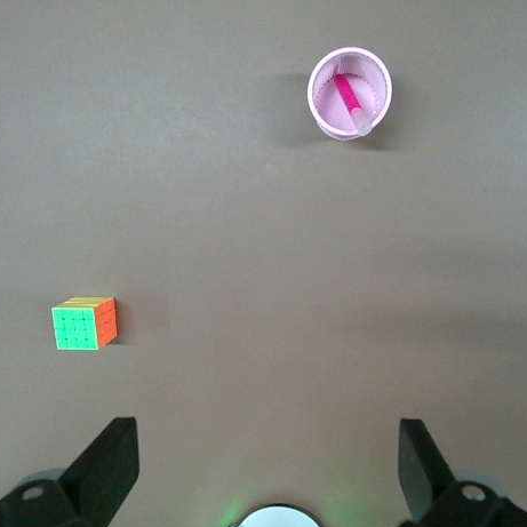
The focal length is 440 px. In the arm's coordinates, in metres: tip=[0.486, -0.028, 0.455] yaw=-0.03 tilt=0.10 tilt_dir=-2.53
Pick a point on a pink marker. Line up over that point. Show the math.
Pink marker: at (348, 96)
Going straight down, the gripper lands at: (316, 274)
Error right in the picture ≈ 0.043 m
Error up in the picture ≈ 0.214 m
Picture right, in the arm's axes = (cos(yaw), sin(yaw)) = (cos(-0.03), sin(-0.03)) = (1.000, -0.030)
Picture up, in the arm's axes = (-sin(yaw), cos(yaw)) = (0.030, 1.000)
Move = error right × picture right + error up × picture up = 0.043 × (1.000, -0.030) + 0.214 × (0.030, 1.000) = (0.049, 0.213) m
Goal = tip + move = (0.486, -0.028) + (0.049, 0.213) = (0.535, 0.185) m
Distance to move = √(0.049² + 0.213²) = 0.219 m
Lined up already (within 0.02 m)? 0.219 ≥ 0.02, so no
